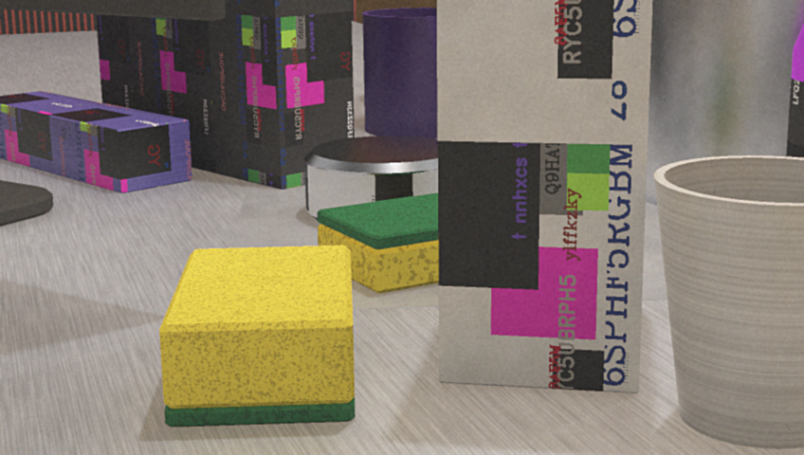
<question>What is the true 3D distance from the box at (94, 141) to the point at (175, 339)?</question>
<answer>Around 376 mm.</answer>
<question>What is the true 3D distance from the point at (310, 316) to the sponge at (260, 337)?</question>
<answer>Around 18 mm.</answer>
<question>What is the true 3D distance from the point at (98, 1) to the point at (241, 355)?</question>
<answer>Around 202 mm.</answer>
<question>What is the true 3D distance from the point at (395, 438) to the point at (332, 133)?</question>
<answer>Around 383 mm.</answer>
<question>Work out how far the box at (94, 141) is from the camera's viewpoint.</question>
<answer>Around 751 mm.</answer>
<question>What's the distance to the sponge at (260, 337) from the camera position?</question>
<answer>Around 403 mm.</answer>
<question>What depth would a depth sensor at the camera report for the point at (241, 355)?</question>
<answer>Around 404 mm.</answer>
